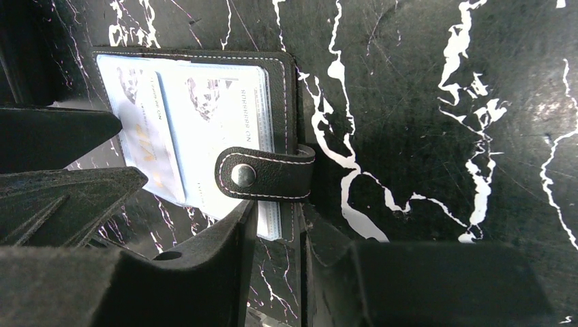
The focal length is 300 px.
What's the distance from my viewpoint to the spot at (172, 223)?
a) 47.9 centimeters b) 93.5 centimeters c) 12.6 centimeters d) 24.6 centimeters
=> d)
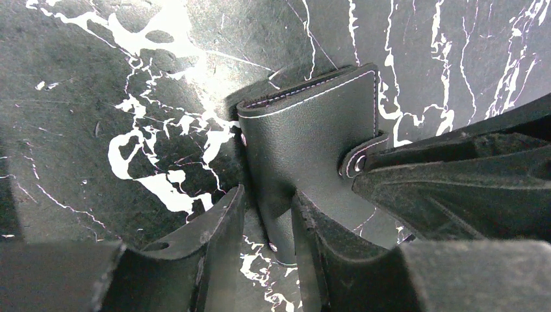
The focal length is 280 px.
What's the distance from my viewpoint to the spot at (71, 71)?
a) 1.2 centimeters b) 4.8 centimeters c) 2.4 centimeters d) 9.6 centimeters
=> d)
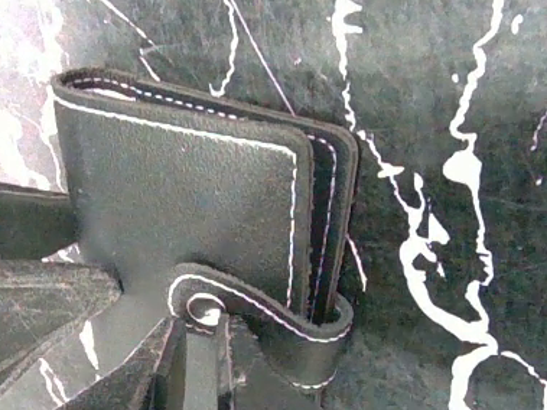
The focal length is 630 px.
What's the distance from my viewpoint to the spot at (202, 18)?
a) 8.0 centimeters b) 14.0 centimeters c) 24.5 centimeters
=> b)
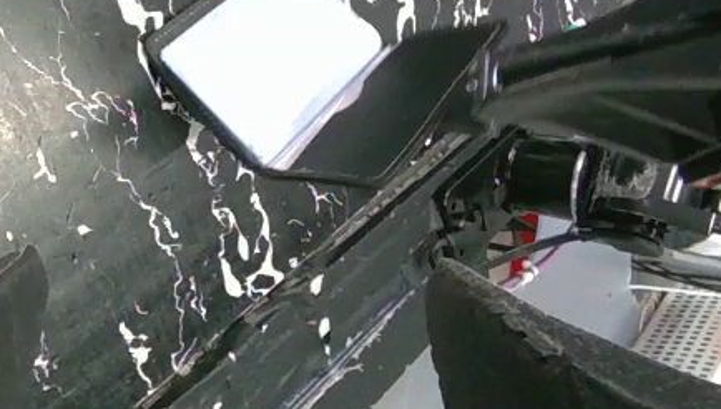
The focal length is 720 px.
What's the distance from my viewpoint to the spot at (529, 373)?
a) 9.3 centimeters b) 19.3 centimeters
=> a)
